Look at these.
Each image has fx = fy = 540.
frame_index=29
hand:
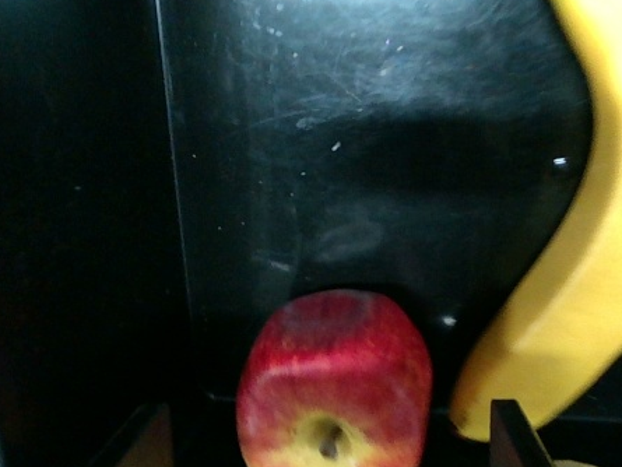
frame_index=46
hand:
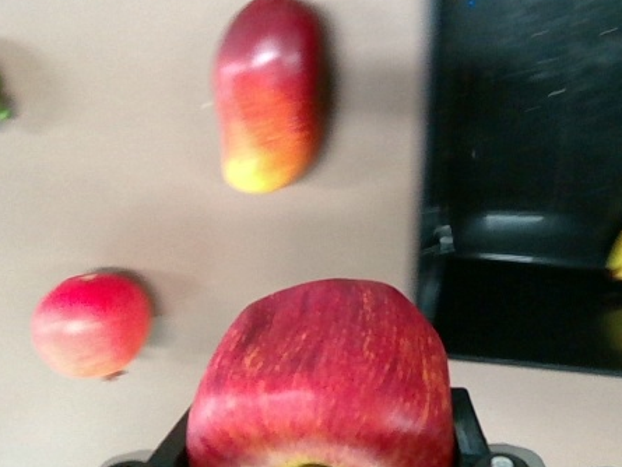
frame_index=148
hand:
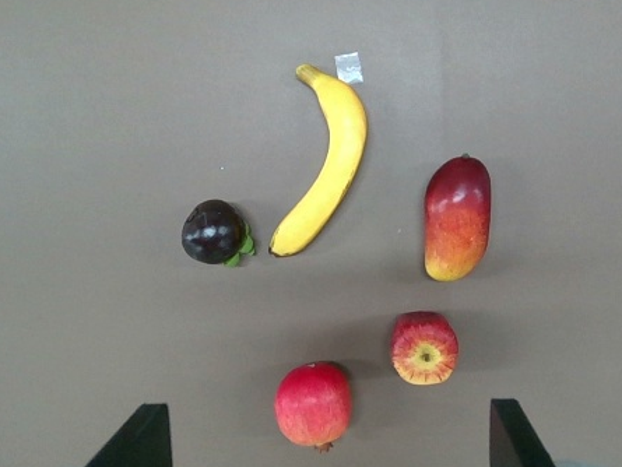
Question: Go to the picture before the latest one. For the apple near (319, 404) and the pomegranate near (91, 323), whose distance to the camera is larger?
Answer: The pomegranate is the farther one.

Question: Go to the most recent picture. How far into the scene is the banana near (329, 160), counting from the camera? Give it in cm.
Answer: 52.2 cm.

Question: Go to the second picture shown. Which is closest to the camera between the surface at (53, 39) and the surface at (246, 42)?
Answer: That would be the surface at (246, 42).

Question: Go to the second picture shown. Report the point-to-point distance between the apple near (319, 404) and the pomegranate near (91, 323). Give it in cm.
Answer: Roughly 32.8 cm in a straight line.

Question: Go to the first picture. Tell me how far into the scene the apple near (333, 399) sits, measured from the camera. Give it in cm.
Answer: Approximately 16.9 cm.

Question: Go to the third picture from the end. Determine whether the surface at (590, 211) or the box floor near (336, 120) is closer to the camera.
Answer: It's the surface at (590, 211).

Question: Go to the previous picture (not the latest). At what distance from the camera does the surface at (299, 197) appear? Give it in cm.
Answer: The camera is 38.1 cm from the surface at (299, 197).

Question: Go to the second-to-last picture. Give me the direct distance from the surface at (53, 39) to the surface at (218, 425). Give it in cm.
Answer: Roughly 34.1 cm in a straight line.

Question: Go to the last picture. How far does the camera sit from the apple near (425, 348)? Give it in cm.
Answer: It's 50.4 cm away.

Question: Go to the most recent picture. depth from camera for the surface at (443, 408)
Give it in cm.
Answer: I'd estimate 57.2 cm.

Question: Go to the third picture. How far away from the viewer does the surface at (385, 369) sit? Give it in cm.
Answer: 57.3 cm.

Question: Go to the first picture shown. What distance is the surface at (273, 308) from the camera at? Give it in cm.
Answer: Roughly 23.1 cm.

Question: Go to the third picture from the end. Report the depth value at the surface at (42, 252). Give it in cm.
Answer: It's roughly 15.4 cm from the lens.

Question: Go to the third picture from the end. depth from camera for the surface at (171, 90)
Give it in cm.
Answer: Estimated at 20.7 cm.

